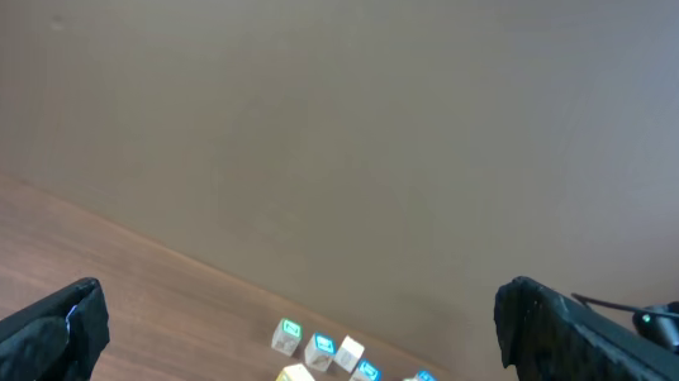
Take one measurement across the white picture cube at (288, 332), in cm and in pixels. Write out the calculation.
True size ≈ 4.1 cm
Opposite edges: (280, 351), (294, 322)
Size in the image = √((294 − 280)² + (351 − 322)²) = 32 px
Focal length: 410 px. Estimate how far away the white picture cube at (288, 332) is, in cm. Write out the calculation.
Depth = focal length × true size / size in the image = 410 × 4.1 / 32 = 52.5 cm
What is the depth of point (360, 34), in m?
0.60
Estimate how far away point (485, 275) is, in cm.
69.0
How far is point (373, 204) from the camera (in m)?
0.65
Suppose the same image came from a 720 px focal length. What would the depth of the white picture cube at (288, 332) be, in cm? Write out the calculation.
Depth = focal length × true size / size in the image = 720 × 4.1 / 32 = 92.2 cm
